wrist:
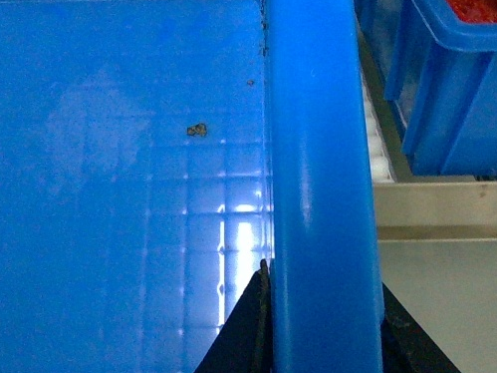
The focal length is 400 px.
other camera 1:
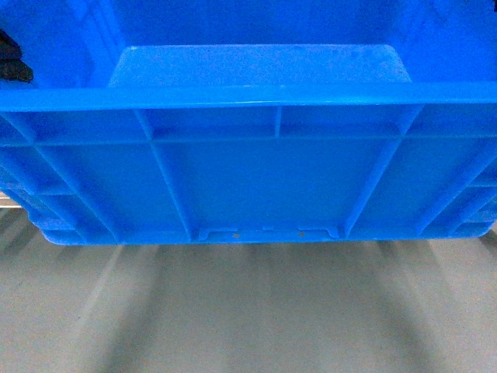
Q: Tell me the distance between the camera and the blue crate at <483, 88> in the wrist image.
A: about 32 cm
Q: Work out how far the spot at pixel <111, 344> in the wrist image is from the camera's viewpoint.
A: about 20 cm
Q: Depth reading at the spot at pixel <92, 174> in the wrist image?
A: about 24 cm
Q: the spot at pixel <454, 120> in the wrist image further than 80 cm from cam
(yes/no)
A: no
